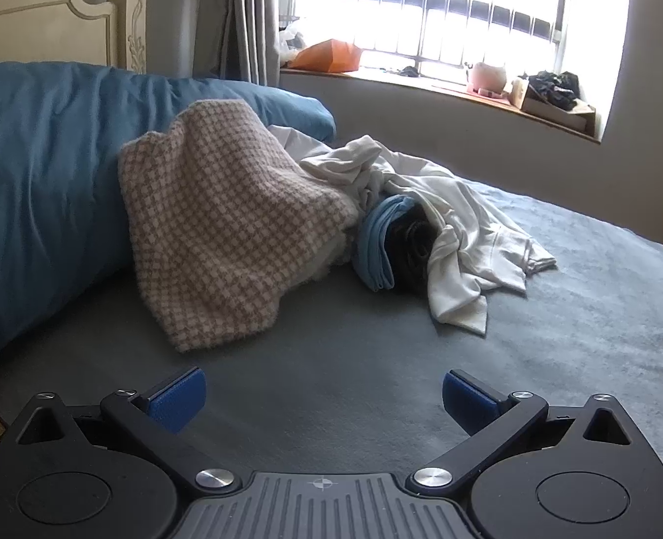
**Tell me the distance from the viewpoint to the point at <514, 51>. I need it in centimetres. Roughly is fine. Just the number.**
166

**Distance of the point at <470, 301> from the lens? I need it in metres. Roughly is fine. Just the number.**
0.43

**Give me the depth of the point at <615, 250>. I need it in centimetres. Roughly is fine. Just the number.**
65

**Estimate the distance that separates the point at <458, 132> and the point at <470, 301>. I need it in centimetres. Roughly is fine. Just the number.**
117

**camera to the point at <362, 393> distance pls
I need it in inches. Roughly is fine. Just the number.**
13

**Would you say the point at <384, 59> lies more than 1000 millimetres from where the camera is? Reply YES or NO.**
YES

